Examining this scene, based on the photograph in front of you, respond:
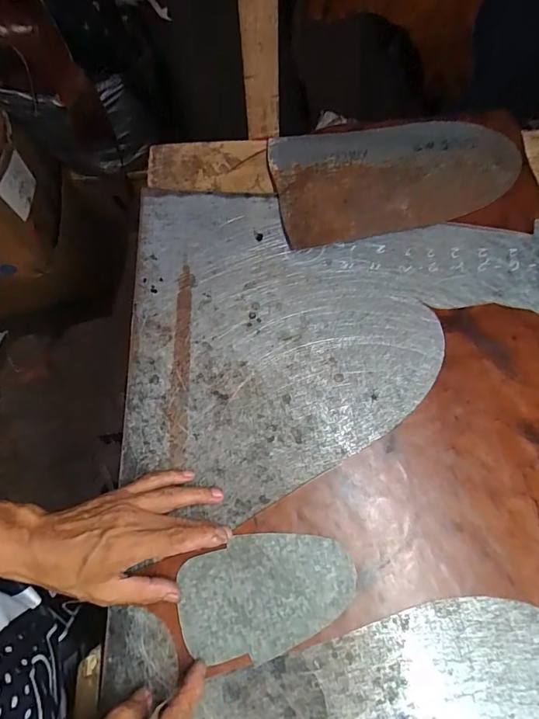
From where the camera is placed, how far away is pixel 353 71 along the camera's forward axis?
47.39 inches

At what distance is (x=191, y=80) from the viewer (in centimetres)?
114.2

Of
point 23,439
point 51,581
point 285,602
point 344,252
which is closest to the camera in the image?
point 51,581

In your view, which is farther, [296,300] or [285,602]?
[296,300]

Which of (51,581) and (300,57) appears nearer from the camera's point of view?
(51,581)

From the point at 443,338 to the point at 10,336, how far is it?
1.403 metres

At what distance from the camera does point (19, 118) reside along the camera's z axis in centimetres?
112.3

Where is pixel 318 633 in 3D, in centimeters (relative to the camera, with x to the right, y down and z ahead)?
(4.2, 23.2, 37.5)

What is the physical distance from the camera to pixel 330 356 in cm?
45.9

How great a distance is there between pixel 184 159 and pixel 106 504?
403 millimetres

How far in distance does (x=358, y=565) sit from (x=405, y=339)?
22.5 cm

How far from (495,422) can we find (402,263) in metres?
0.192

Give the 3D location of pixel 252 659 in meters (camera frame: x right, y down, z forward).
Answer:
(-0.014, 0.250, 0.367)

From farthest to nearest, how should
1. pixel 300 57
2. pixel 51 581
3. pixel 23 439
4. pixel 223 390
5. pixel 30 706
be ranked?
pixel 23 439 > pixel 300 57 > pixel 223 390 > pixel 51 581 > pixel 30 706

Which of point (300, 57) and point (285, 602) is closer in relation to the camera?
point (285, 602)

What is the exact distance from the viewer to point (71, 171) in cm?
131.0

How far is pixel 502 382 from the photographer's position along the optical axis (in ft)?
1.461

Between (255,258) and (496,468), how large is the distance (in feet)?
1.067

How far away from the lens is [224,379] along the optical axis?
45.0 centimetres

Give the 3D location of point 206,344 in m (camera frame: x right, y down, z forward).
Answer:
(-0.065, -0.016, 0.462)

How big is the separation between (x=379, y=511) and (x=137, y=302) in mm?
321

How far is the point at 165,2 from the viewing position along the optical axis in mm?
1036

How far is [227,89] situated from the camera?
3.805 ft
